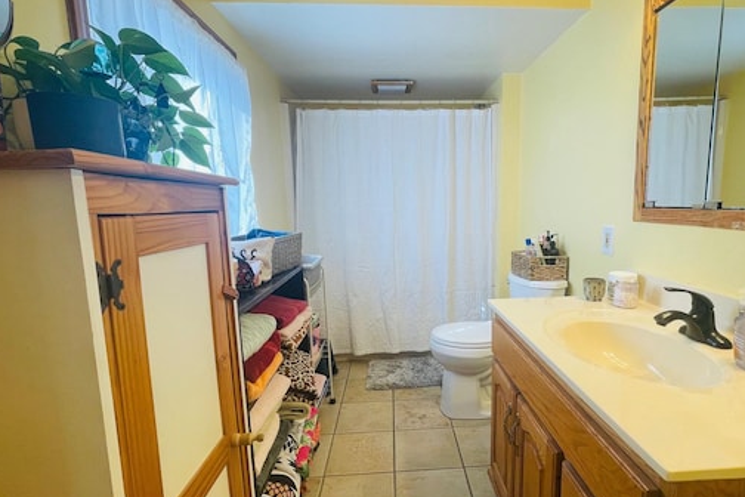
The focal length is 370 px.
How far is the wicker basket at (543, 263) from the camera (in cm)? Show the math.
Edge pixels: (510, 263), (568, 270)
Real size: about 30.8 cm
Size in the image = sqrt((568 - 510)^2 + (270 - 263)^2) = 58 px
Distance = focal length * real size / size in the image = 370 * 30.8 / 58 = 196.5 cm
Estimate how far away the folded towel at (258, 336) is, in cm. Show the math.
Edge pixels: (244, 313), (244, 361)
Real size: about 16.2 cm
Size in the image = 361 - 313 = 48 px
Distance = focal length * real size / size in the image = 370 * 16.2 / 48 = 124.9 cm
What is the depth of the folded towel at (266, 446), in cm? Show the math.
Edge pixels: (278, 413), (254, 466)
Real size: about 20.0 cm
Size in the image = sqrt((278 - 254)^2 + (466 - 413)^2) = 58 px
Distance = focal length * real size / size in the image = 370 * 20.0 / 58 = 127.6 cm
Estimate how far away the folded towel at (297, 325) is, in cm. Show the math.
Edge pixels: (282, 344), (316, 314)
Real size: about 19.5 cm
Size in the image = sqrt((316 - 282)^2 + (344 - 314)^2) = 45 px
Distance = focal length * real size / size in the image = 370 * 19.5 / 45 = 160.3 cm
